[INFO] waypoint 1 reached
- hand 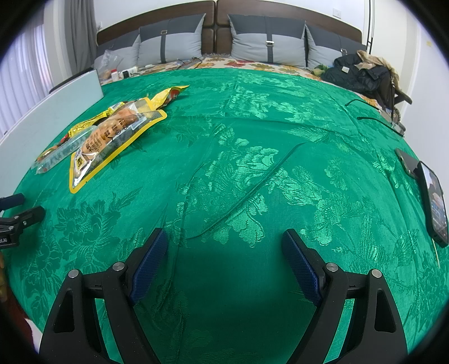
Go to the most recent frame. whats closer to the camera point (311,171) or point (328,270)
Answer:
point (328,270)
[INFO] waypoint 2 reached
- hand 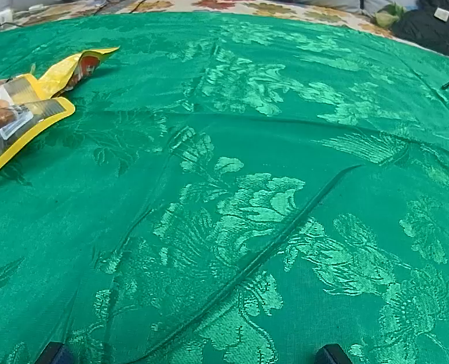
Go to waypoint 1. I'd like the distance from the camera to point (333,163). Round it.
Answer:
about 7 inches
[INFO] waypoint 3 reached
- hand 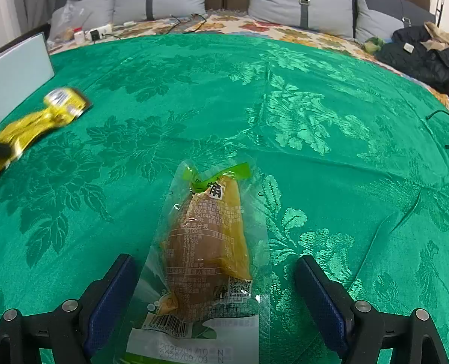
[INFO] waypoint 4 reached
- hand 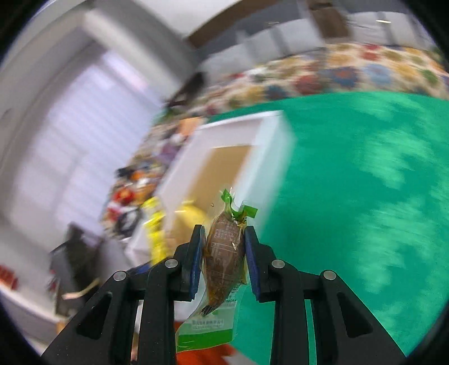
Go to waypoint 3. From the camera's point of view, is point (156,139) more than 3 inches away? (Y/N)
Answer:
Y
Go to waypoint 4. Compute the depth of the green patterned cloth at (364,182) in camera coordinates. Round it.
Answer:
about 10 inches
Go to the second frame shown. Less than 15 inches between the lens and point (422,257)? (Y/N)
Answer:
Y
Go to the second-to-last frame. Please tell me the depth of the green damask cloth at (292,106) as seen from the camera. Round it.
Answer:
about 9 inches
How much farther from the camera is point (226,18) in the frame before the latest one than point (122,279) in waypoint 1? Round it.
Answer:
35 inches
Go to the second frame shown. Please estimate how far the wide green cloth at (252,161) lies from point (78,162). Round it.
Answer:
about 4 inches
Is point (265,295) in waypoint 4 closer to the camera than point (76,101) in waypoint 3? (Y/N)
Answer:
Y
